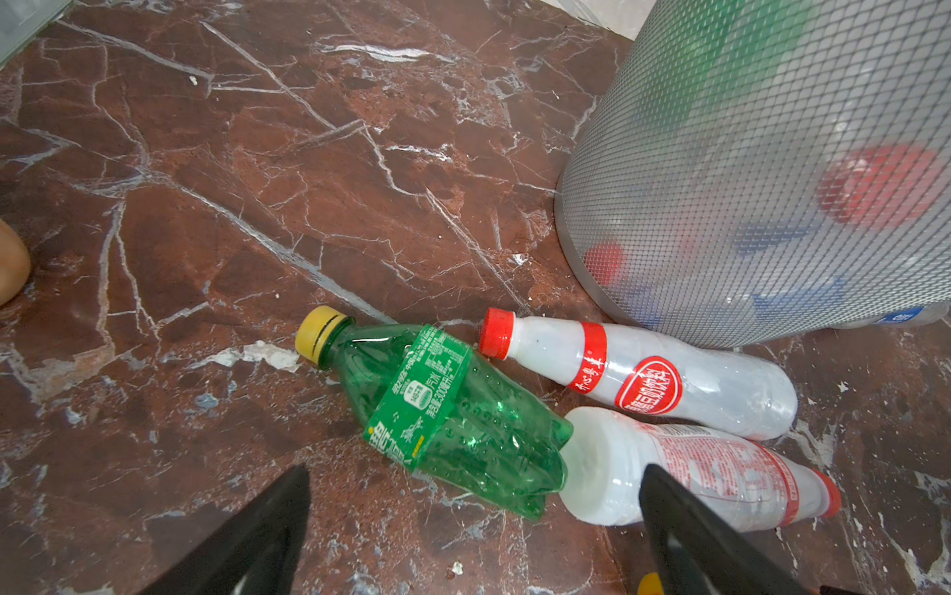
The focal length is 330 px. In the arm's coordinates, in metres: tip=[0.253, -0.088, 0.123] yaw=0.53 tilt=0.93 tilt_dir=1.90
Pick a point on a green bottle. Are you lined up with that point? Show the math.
Green bottle: at (442, 412)
Where the gripper would land if it went straight down: (425, 477)
Offset right in the image ≈ 0.006 m
Offset up in the image ≈ 0.029 m
Image right, in the arm's axes = (cos(yaw), sin(yaw)) = (cos(0.53), sin(0.53)) = (0.863, 0.506)
Image up, in the arm's axes = (-sin(yaw), cos(yaw)) = (-0.506, 0.863)
Move = offset right · image right + offset up · image up = 0.006 · (0.863, 0.506) + 0.029 · (-0.506, 0.863) = (-0.009, 0.028) m
Target = tip + move = (0.253, -0.088) + (-0.009, 0.028) = (0.244, -0.060) m
Length of the move = √((-0.009)² + 0.028²) = 0.029 m
Lined up (within 0.02 m)? 0.029 ≥ 0.02, so no
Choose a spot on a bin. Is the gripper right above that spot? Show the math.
Bin: at (746, 179)
Where the gripper would land if it went straight down: (425, 477)
Offset right in the image ≈ 0.128 m
Offset up in the image ≈ 0.117 m
Image right, in the arm's axes = (cos(yaw), sin(yaw)) = (cos(0.53), sin(0.53)) = (0.863, 0.506)
Image up, in the arm's axes = (-sin(yaw), cos(yaw)) = (-0.506, 0.863)
Move = offset right · image right + offset up · image up = 0.128 · (0.863, 0.506) + 0.117 · (-0.506, 0.863) = (0.051, 0.166) m
Target = tip + move = (0.253, -0.088) + (0.051, 0.166) = (0.304, 0.078) m
Length of the move = √(0.051² + 0.166²) = 0.174 m
Lined up (within 0.02 m)? 0.174 ≥ 0.02, so no
